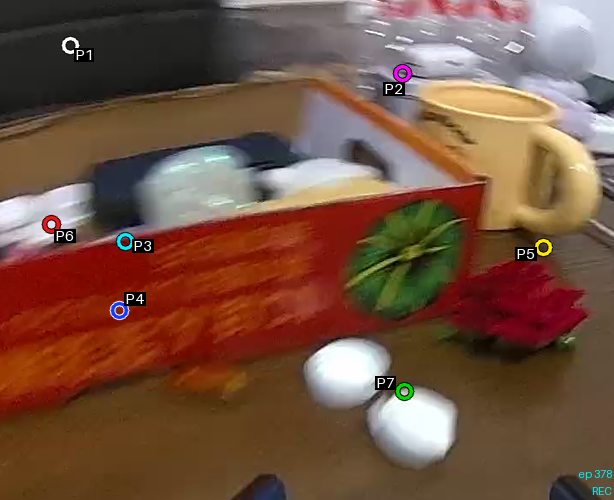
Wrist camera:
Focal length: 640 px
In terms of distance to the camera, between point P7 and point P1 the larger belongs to point P1.
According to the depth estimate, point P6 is 0.374 m from the camera.
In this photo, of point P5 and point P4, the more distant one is point P5.
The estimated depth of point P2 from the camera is 0.515 m.
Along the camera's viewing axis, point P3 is 0.223 m out.
